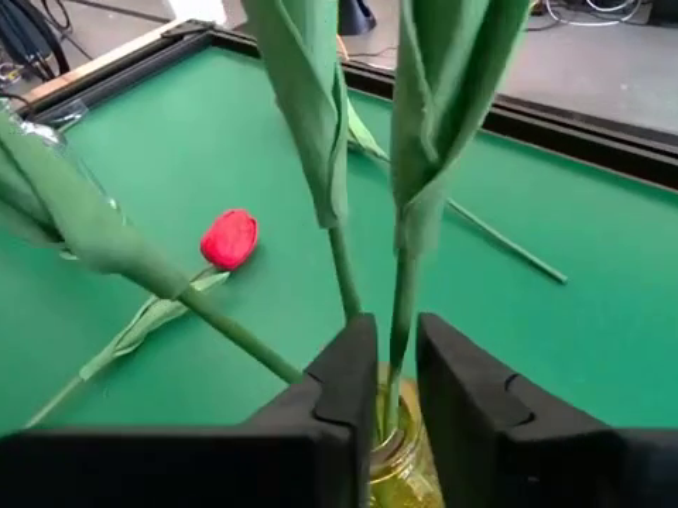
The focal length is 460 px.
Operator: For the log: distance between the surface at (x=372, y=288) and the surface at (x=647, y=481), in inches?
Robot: 11.2 inches
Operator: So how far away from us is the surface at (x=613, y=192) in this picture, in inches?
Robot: 13.2 inches
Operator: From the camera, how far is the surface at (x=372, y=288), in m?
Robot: 0.319 metres
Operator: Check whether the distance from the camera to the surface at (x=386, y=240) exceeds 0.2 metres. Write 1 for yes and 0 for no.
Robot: 1
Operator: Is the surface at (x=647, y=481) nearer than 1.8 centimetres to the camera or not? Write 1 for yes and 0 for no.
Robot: 0
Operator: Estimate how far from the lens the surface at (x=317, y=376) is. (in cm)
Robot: 7.3 centimetres
